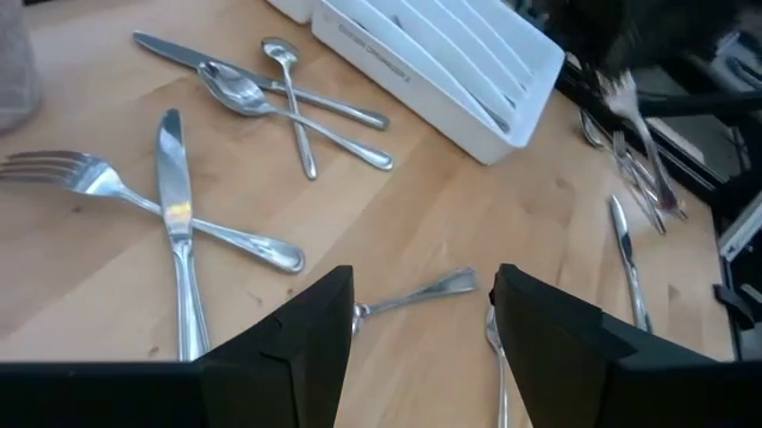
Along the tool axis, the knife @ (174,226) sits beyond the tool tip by 13.2 centimetres.
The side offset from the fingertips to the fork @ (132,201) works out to 17.1 centimetres left.
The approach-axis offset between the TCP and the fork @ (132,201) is 13.6 centimetres.
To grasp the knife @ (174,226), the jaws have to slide left.
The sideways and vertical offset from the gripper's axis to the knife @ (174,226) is 14.5 centimetres left and 3.4 centimetres down.
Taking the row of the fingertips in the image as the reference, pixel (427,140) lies above it.
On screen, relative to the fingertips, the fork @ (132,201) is higher.
